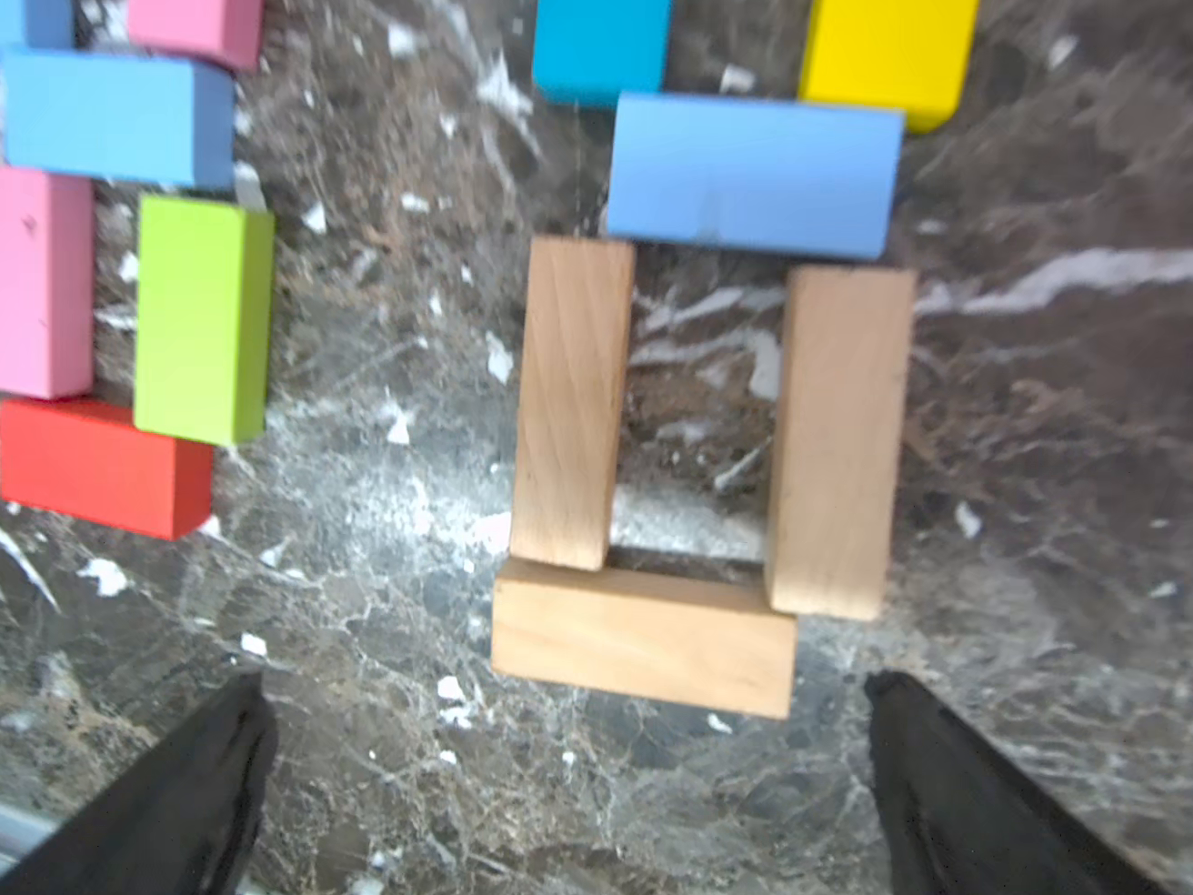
est. length of the bare wooden block at (617, 630) = 73 mm
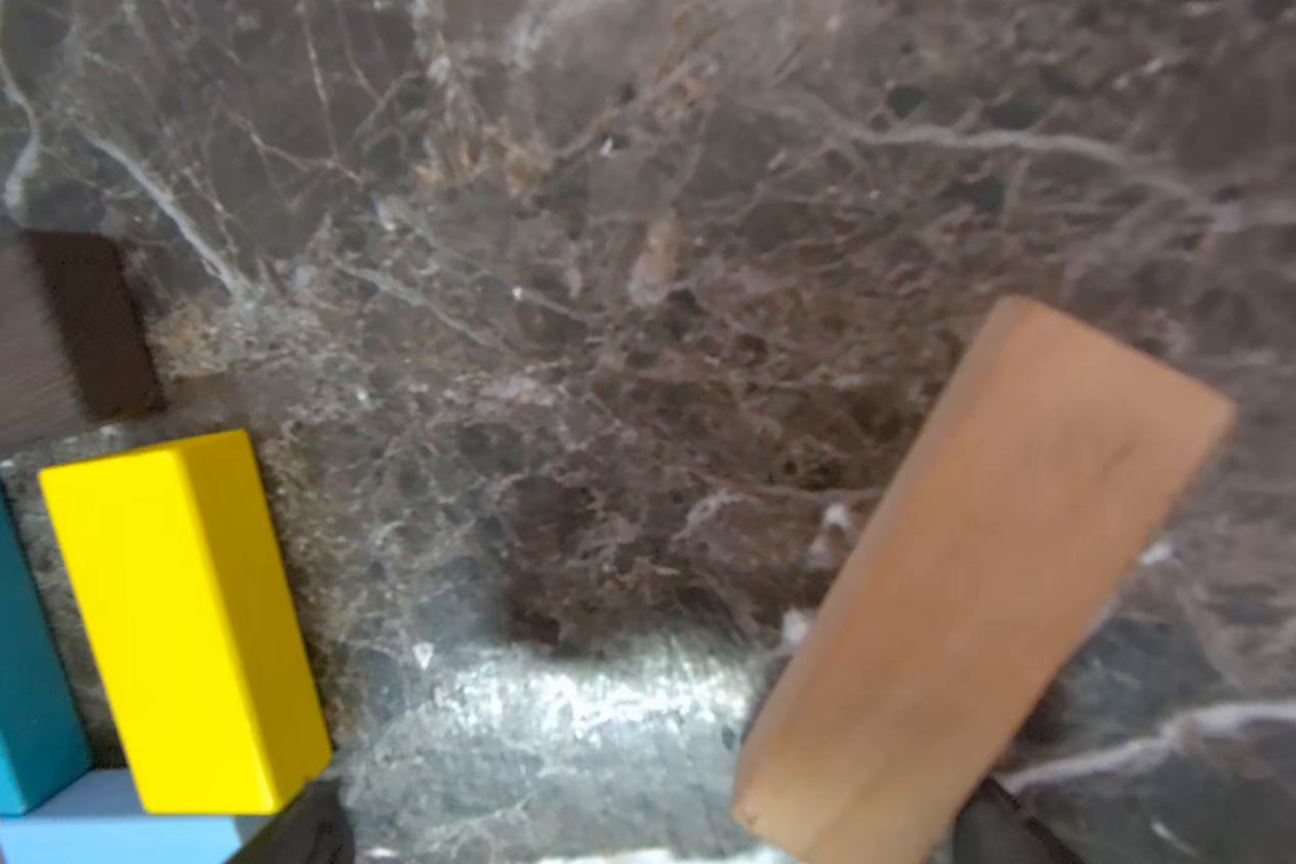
est. length of the yellow block at (160, 516) = 59 mm
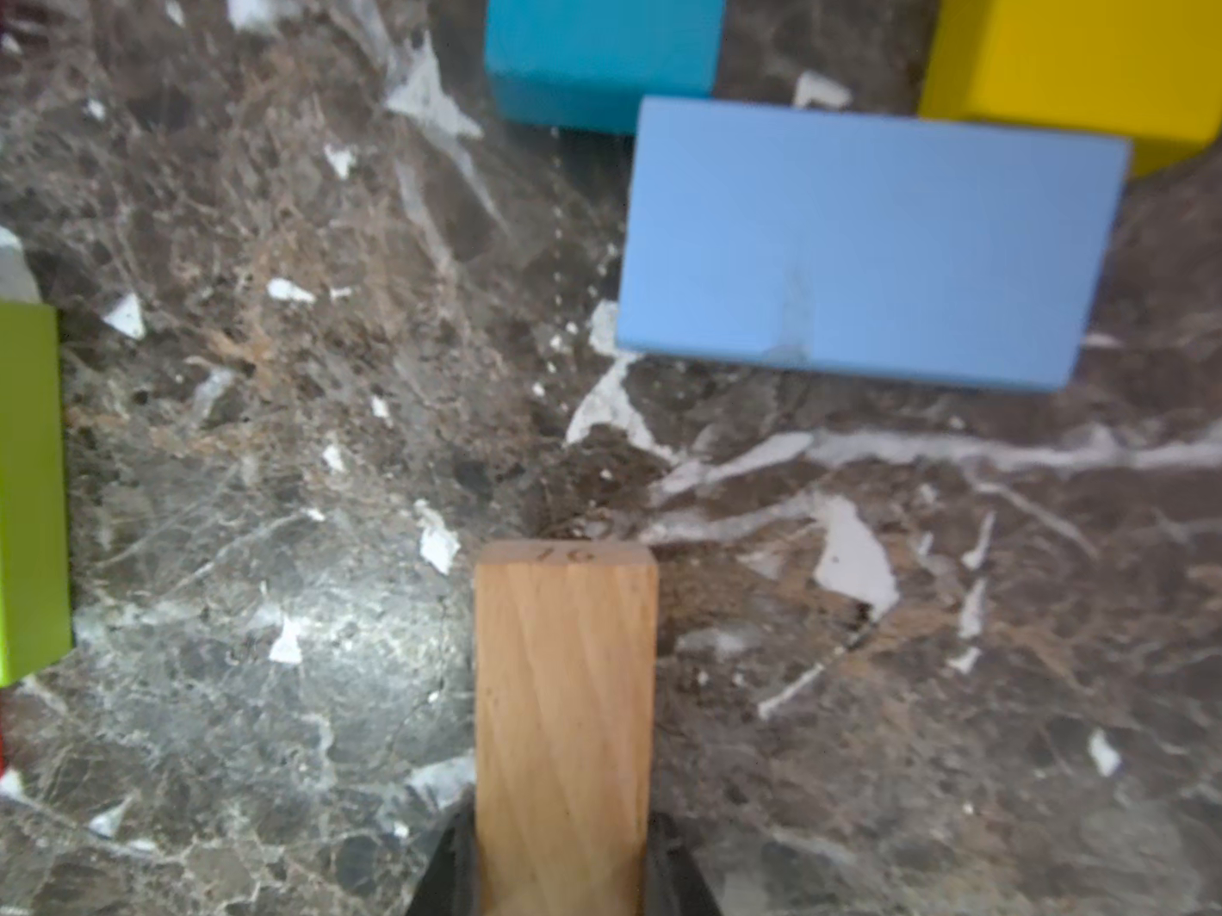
est. length of the pale-blue block at (870, 245) = 60 mm
